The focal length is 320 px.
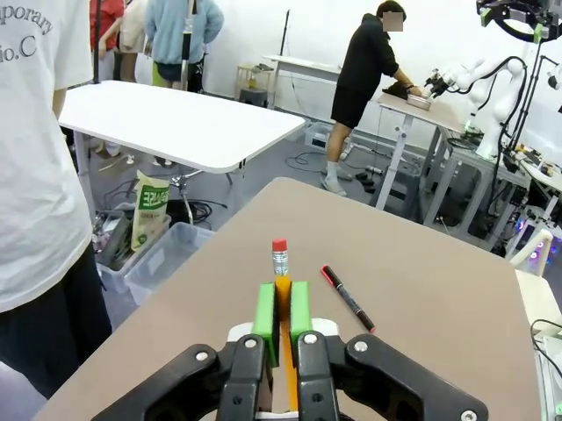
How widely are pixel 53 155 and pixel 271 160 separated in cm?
272.7

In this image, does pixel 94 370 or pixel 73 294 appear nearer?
pixel 94 370

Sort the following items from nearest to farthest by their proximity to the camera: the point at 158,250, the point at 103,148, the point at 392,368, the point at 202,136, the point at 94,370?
the point at 392,368
the point at 94,370
the point at 202,136
the point at 158,250
the point at 103,148

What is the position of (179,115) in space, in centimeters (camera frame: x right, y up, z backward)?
(-36.5, 34.8, -102.4)

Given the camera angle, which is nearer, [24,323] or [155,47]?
[24,323]

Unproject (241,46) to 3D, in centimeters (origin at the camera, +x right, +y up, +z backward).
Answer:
(-62.3, 242.4, -410.3)

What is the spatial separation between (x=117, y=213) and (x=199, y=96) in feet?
2.620

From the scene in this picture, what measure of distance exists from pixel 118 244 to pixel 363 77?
189.6cm

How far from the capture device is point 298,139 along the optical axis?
3.716 m

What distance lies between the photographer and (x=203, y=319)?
0.383 m

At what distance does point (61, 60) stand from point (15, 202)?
0.837 ft

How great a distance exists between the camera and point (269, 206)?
0.630 m

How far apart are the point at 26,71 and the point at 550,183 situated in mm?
2499

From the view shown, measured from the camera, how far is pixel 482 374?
1.176ft

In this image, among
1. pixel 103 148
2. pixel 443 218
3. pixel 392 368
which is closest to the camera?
pixel 392 368

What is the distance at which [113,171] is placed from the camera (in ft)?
7.964

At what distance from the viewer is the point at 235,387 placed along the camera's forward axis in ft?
0.274

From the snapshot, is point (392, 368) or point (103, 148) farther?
point (103, 148)

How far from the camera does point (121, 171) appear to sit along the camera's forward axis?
2.451 meters

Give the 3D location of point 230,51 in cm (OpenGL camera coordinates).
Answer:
(-80.4, 241.5, -420.2)

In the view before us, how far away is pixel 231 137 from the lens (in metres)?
0.905

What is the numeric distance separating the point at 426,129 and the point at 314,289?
388.5 centimetres

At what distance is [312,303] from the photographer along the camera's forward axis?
44.0cm
